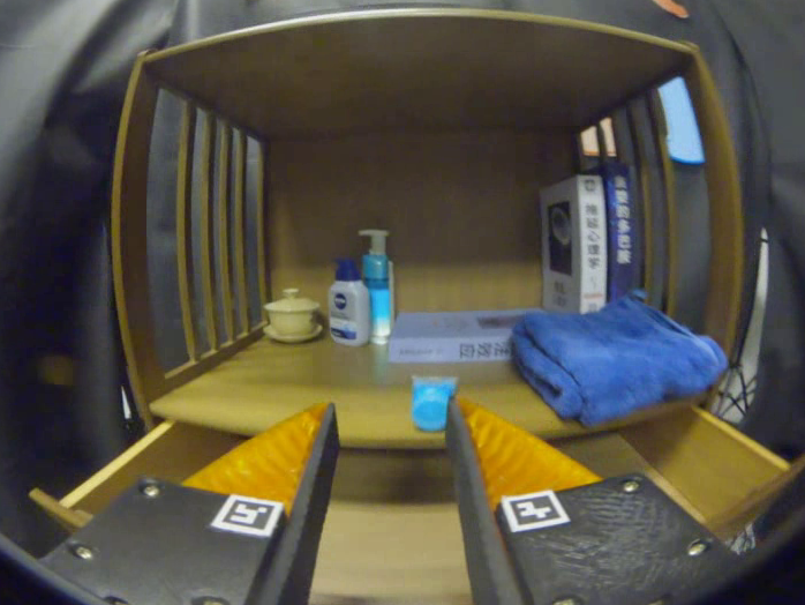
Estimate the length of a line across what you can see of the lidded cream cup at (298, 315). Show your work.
Physical size ≈ 8.4 cm
Opposite edges: (265, 315), (322, 315)
Size in the image = 322 - 265 = 57 px
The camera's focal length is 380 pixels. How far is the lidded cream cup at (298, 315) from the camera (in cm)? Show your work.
Depth = focal length × physical size / size in the image = 380 × 8.4 / 57 = 56.0 cm
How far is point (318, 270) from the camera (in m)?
0.624
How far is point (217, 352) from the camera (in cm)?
42.6
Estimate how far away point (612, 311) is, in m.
0.358
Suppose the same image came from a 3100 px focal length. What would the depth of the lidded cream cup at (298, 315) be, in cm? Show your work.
Depth = focal length × physical size / size in the image = 3100 × 8.4 / 57 = 456.8 cm
